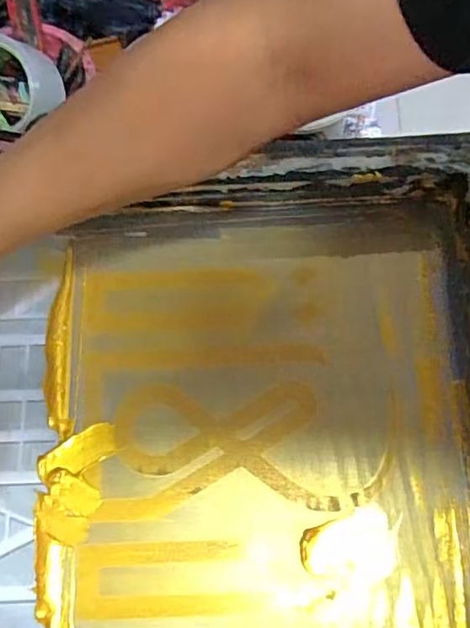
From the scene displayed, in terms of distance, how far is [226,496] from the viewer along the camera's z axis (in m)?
0.41

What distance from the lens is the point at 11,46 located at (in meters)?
0.56

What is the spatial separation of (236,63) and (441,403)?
0.30 metres

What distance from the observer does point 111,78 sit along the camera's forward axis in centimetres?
29.5

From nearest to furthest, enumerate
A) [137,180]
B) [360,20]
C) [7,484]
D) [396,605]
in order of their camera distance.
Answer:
[360,20] → [137,180] → [396,605] → [7,484]

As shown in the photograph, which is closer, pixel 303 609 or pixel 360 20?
pixel 360 20

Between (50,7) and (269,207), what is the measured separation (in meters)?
0.40

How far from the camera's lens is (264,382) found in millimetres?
437

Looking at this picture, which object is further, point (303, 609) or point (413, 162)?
point (413, 162)

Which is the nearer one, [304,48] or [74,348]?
[304,48]

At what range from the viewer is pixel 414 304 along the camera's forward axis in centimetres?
45.0

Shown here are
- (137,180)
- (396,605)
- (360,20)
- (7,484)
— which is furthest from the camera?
(7,484)

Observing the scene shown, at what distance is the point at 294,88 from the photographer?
281 millimetres

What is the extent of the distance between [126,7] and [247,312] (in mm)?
454

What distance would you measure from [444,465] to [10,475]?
34.9cm

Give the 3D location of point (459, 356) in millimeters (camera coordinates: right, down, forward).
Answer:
(186, 38, 431)

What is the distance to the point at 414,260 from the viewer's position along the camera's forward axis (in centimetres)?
46.3

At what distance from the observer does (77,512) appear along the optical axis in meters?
0.41

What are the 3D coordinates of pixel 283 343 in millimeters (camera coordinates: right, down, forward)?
(42, 28, 447)

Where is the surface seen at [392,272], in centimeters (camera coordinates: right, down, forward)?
(13.7, -3.2, 46.3)

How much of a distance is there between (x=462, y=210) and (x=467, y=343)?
0.11 m

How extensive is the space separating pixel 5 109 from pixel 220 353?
1.357 feet

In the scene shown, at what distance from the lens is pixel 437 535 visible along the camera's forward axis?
0.39m
